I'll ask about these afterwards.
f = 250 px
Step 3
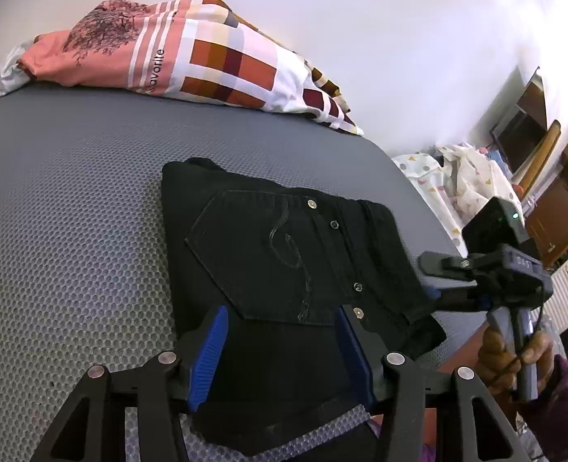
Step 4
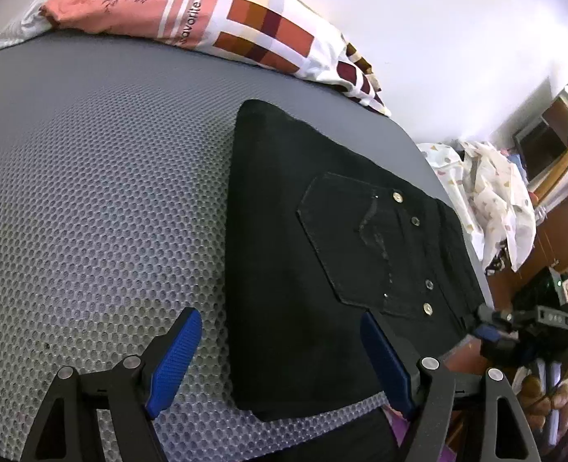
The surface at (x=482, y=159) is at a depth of 76.3 cm.
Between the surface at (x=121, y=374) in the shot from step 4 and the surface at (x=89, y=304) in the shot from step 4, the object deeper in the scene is the surface at (x=89, y=304) in the shot from step 4.
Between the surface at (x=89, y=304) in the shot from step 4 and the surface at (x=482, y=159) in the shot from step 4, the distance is 118.7 cm.
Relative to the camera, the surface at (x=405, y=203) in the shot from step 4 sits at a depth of 23.7 cm.
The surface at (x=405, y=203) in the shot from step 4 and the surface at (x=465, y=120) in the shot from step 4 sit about 97.7 cm from each other.
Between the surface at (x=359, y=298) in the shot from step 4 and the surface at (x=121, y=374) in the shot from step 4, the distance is 14.6 cm.
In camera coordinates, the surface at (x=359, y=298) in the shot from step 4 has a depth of 16.2 cm.
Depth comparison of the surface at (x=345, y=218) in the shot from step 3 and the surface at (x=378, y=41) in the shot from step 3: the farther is the surface at (x=378, y=41) in the shot from step 3.
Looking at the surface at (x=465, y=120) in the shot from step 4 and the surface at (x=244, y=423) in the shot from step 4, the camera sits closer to the surface at (x=244, y=423) in the shot from step 4.
